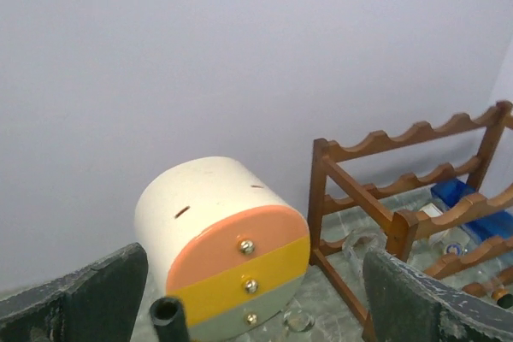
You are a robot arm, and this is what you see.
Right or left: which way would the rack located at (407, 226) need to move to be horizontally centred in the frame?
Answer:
Left.
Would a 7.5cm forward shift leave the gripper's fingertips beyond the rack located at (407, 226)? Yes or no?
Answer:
No.
